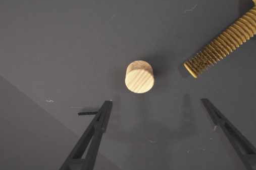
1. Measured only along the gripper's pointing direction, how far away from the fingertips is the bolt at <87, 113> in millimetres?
38 mm
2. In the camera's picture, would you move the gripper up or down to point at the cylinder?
up
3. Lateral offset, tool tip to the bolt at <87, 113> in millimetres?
left: 89 mm
